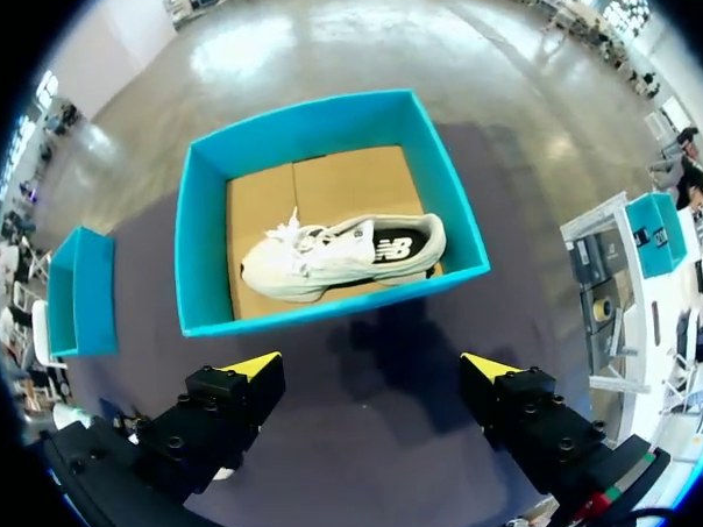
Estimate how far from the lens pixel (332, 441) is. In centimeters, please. 32.6 cm.
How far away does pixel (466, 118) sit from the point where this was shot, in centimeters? 140.9 cm.
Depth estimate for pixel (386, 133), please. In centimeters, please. 39.5 cm.
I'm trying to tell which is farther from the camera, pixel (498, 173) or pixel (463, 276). Pixel (498, 173).
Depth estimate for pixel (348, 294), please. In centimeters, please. 37.6 cm.
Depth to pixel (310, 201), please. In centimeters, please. 41.4 cm.
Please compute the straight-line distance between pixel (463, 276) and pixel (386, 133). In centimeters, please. 29.9 cm.
